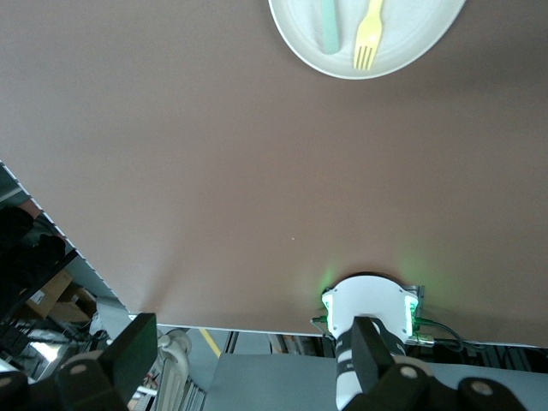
Question: Rotate the picture 90 degrees clockwise: which edge, bottom or top, is the plate at pixel <413, 25> now closer to?
A) top
B) bottom
Answer: B) bottom

Question: If this photo were mirrored left to right, would the part of the plate at pixel <413, 25> end up on the right half?
A) yes
B) no
Answer: B) no

Question: With the gripper at the image centre, which of its sides is more likely to bump the fork at pixel <370, 29>, right or left?
A) left
B) right
Answer: B) right

